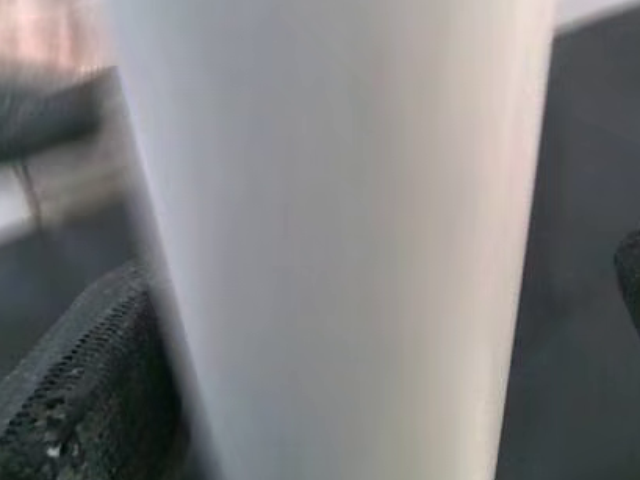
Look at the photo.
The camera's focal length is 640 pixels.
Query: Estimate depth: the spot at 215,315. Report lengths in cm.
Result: 6.6cm
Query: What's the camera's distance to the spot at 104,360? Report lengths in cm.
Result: 6.9cm
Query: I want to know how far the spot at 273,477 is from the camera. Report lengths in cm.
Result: 7.3cm
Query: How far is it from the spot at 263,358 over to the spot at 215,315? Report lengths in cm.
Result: 0.7cm
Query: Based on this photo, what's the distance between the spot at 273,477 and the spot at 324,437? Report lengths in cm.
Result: 1.0cm
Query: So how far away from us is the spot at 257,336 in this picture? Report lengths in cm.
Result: 6.4cm
